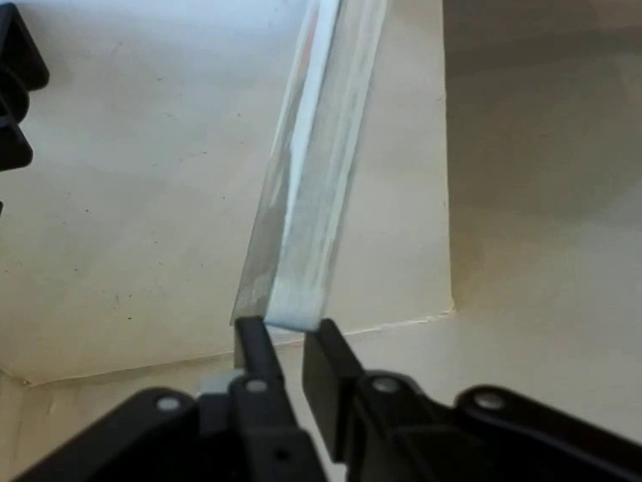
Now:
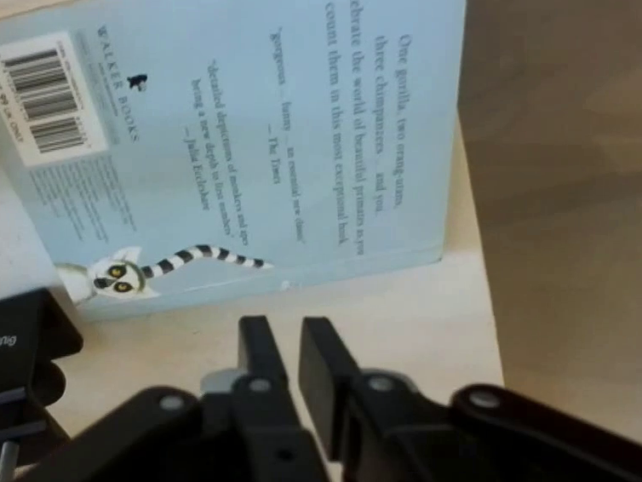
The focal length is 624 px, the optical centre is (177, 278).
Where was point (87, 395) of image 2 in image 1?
[50, 143]
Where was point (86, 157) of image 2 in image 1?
out of view
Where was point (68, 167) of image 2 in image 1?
out of view
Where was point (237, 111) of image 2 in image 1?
out of view
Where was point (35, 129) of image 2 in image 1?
out of view
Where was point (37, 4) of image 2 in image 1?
out of view
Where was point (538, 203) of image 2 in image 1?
[519, 55]
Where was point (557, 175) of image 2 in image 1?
[543, 29]
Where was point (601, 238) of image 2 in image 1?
[571, 91]
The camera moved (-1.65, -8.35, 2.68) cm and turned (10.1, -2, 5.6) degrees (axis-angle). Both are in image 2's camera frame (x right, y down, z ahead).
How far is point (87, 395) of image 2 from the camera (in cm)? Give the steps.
Same point in image 1: (50, 143)
Lens distortion: small
With the camera's turn undone = (50, 143) rotated by (-10.1, 2, -5.6) degrees = (68, 267)
Parallax in y = 267 - 395 = -128 px
Pixels from centre = 267 - 278 = -11 px
Depth = (focal length * move down - pixels from centre * move ahead) / parallax = (624 * (-8.35) - (-11) * 2.68) / (-128) = (-5210.4 - (-29.48)) / (-128) = -5180.92 / (-128) = 40.5 cm
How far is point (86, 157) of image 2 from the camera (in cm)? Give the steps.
Same point in image 1: out of view, so can't triangulate
Depth: about 27.3 cm
